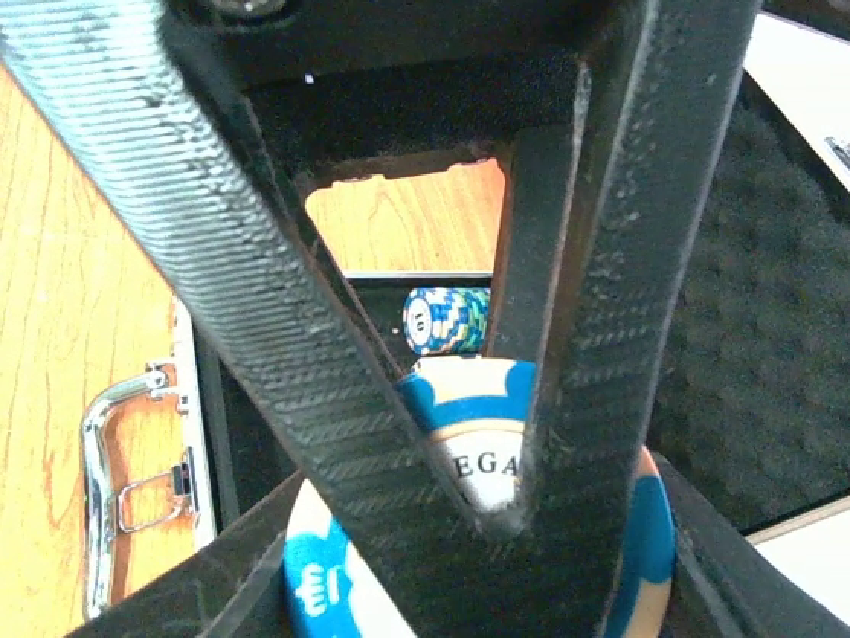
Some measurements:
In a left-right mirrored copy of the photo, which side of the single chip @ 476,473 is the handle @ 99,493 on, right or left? right
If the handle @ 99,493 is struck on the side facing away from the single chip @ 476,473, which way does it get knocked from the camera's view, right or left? right
